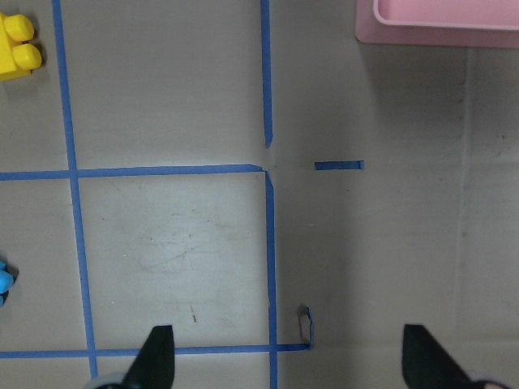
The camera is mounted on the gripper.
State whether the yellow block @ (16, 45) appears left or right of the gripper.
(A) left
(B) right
(A)
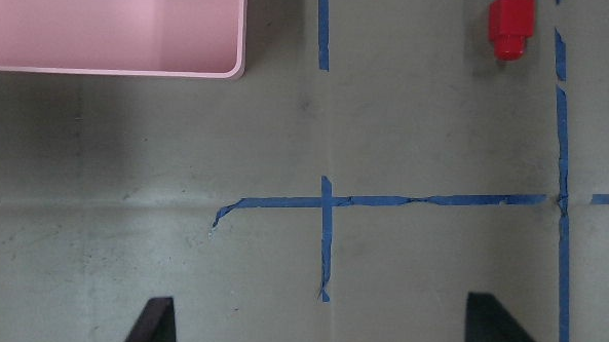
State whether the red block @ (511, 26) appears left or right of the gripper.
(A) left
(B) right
(B)
